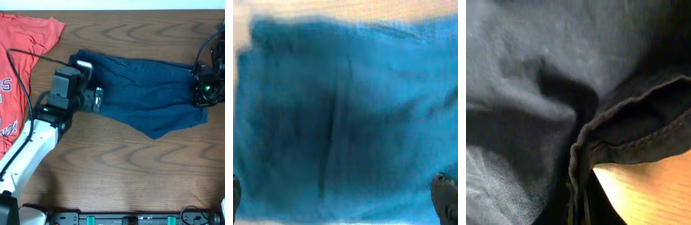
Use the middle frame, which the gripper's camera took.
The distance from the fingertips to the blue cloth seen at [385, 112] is 0.162 meters.
